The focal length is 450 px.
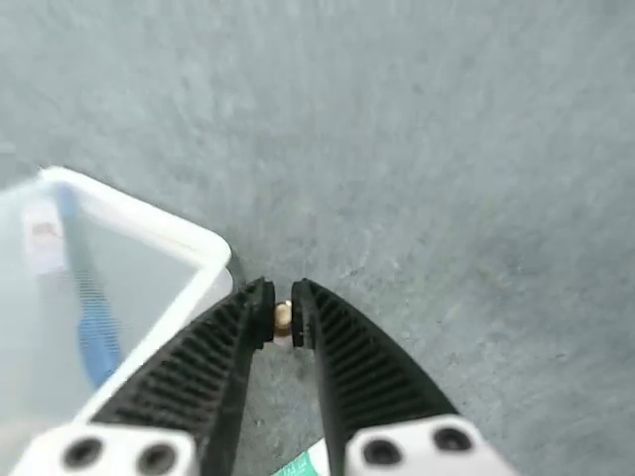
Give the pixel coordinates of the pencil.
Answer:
(282,317)

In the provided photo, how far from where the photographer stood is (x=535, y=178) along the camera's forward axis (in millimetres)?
263

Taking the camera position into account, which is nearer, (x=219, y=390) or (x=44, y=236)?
(x=219, y=390)

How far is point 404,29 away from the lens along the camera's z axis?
267 mm

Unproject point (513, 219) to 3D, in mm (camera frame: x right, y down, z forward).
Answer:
(117, -8, 263)

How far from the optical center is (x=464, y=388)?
26.1 centimetres

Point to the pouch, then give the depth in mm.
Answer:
[129, 288], 269 mm

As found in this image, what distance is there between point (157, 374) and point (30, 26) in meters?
0.279

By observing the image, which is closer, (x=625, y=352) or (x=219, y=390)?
(x=219, y=390)

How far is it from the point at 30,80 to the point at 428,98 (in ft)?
0.790

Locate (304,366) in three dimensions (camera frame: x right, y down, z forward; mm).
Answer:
(-5, 79, 264)

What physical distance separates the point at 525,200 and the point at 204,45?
0.211 metres

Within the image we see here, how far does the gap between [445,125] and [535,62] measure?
0.208ft

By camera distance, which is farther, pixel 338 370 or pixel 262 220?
pixel 262 220

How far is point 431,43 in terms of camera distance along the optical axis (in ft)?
0.875

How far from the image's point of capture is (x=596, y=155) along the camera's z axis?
263mm

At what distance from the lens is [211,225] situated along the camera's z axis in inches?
10.59

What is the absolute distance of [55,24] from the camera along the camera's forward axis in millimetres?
275

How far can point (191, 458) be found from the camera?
0.237 feet
